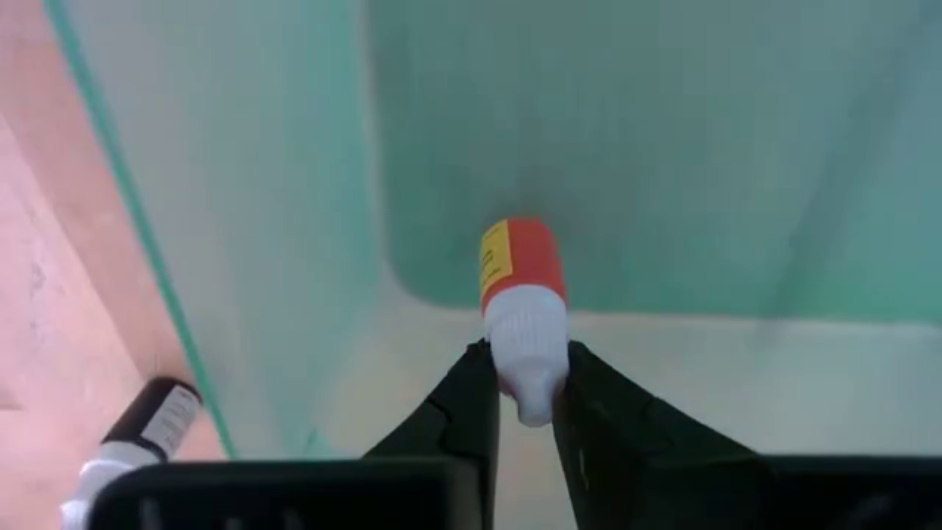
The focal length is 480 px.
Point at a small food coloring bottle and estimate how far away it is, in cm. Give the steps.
Pixel: (520, 280)
Endpoints: (486, 325), (566, 318)
Size in pixels = √((566 − 486)² + (325 − 318)²) = 80 px
Physical size ≈ 1.6 cm
Distance from the camera = focal length × physical size ÷ size in pixels = 480 × 1.6 ÷ 80 = 9.6 cm
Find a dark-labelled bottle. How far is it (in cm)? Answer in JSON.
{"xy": [140, 439], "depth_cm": 14.0}
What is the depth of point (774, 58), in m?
0.10
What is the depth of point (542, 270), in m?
0.10
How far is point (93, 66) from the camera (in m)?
0.10
